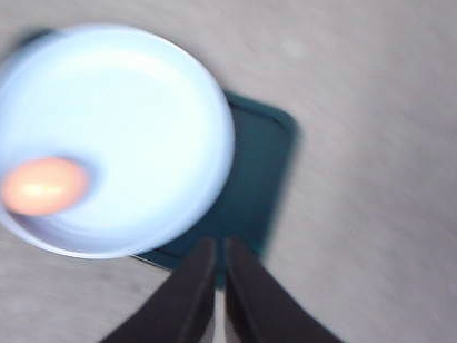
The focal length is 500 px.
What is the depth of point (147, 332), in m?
0.079
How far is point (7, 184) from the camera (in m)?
0.371
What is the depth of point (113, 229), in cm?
39.7
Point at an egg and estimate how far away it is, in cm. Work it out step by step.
Position in the image: (43, 187)
Opposite edges: (40, 158), (49, 213)
Span in the image = √((49 - 40)² + (213 - 158)²) = 56 px
True span ≈ 4.1 cm
Depth = focal length · true span / span in the image = 500 · 4.1 / 56 = 36.6 cm
